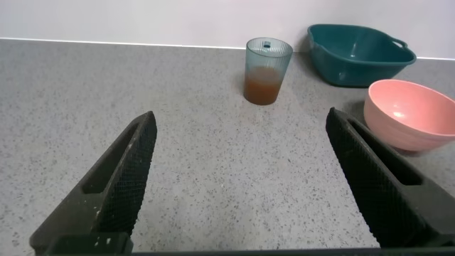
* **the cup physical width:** 7.2 cm.
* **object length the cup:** 13.0 cm.
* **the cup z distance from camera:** 42.7 cm.
